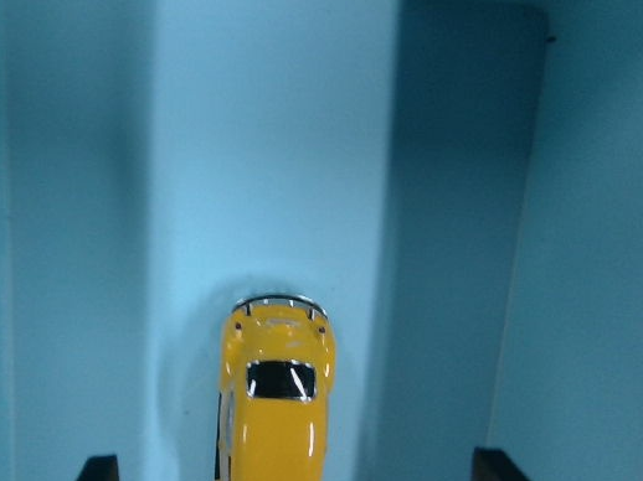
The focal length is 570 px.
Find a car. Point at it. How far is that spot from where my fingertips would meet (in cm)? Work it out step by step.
Where the fingertips would meet: pixel (292, 469), depth ≈ 16.0 cm
Car: pixel (277, 345), depth ≈ 22.6 cm
Forward = object depth - fingertip depth = 22.6 - 16.0 = 6.6 cm
Right of the fingertips ≈ -0.1 cm
Down from the fingertips ≈ -2.4 cm
Distance = sqrt(forward^2 + right^2 + down^2) = sqrt(6.6^2 + (-0.1)^2 + (-2.4)^2) = 7.0 cm
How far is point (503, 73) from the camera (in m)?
0.24
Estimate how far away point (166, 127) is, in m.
0.23
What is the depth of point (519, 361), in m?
0.25
